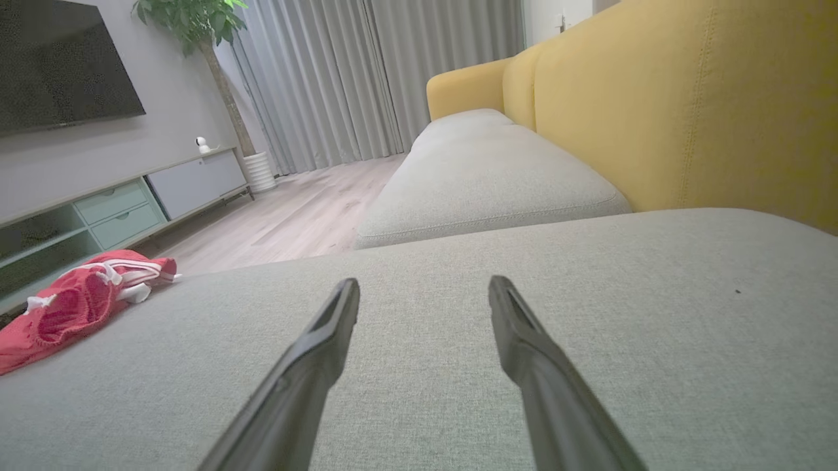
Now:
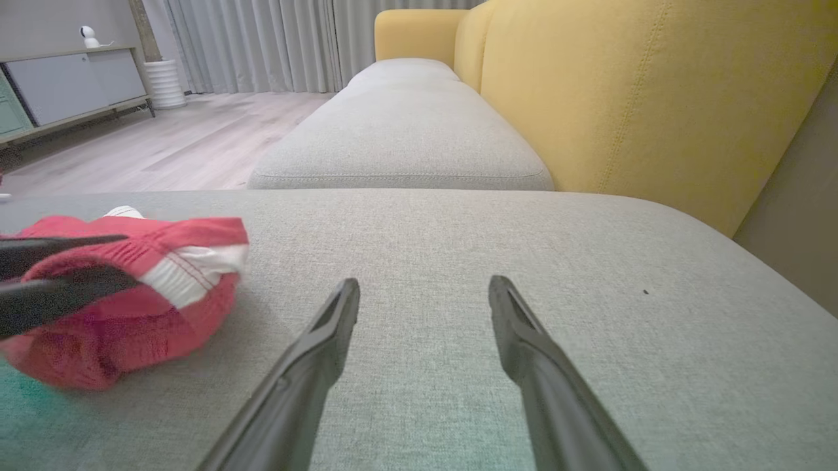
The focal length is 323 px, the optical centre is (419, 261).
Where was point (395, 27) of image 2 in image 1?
[445, 88]
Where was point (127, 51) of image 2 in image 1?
[230, 151]
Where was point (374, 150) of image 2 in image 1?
[454, 201]
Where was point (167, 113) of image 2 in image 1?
[263, 195]
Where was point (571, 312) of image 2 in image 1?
[669, 315]
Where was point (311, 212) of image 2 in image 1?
[423, 260]
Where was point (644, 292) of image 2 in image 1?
[736, 291]
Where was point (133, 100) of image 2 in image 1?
[237, 189]
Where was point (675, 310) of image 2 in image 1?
[770, 304]
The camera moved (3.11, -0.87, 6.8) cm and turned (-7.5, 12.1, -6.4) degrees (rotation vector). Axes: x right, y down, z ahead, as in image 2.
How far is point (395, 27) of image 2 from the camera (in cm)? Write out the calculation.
Match in image 1: (445, 88)
Lens distortion: small
Without the rotation = (445, 88) rotated by (7.5, -12.1, 6.4) degrees = (399, 30)
Shift in x = 399 - 395 = 4 px, too small to triangulate
Depth by eye ≈ 235.7 cm
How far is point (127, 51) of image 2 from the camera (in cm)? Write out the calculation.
Match in image 1: (230, 151)
Lens distortion: too large to triangulate
Depth by eye ≈ 218.2 cm
